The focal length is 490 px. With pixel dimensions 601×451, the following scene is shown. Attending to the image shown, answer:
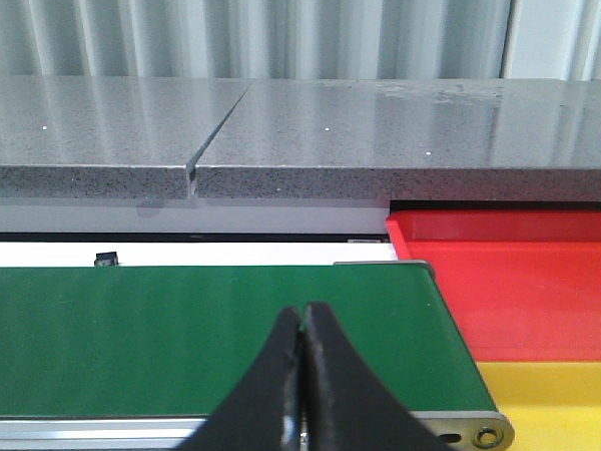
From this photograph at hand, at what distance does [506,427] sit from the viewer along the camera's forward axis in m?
0.254

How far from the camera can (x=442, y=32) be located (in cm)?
101.3

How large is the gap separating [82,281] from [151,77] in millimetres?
798

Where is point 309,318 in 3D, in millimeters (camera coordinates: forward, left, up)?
(105, -2, -20)

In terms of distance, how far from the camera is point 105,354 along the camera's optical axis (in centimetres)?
29.8

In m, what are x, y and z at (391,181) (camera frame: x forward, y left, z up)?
(0.530, -0.098, 0.047)

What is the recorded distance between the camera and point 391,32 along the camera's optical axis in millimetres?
1036

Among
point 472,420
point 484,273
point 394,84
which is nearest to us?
point 472,420

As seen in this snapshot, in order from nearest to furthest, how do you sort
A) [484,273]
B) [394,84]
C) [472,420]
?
[472,420], [484,273], [394,84]

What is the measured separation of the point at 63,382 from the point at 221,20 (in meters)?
0.953

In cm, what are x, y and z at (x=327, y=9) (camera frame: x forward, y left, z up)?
(103.6, -5.6, 45.8)

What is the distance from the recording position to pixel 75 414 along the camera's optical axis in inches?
10.17

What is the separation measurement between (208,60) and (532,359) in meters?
0.930

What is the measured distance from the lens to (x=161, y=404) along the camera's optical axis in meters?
0.264

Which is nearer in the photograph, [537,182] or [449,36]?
[537,182]

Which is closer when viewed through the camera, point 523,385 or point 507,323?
point 523,385

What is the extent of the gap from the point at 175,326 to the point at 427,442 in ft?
0.912

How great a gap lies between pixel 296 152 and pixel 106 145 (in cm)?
23.0

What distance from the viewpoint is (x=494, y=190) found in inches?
20.89

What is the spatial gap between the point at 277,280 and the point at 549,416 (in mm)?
206

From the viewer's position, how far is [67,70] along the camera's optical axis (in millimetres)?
1111

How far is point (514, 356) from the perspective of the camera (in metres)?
0.350

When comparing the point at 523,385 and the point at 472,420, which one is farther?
the point at 523,385
